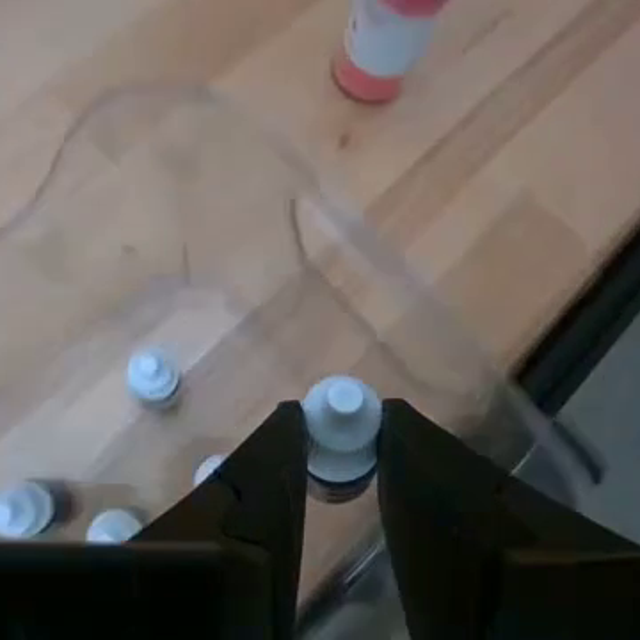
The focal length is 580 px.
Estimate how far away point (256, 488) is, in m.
0.070
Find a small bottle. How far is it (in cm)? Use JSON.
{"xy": [376, 47], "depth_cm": 24.3}
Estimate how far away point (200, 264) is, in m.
0.250
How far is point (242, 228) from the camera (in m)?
0.257
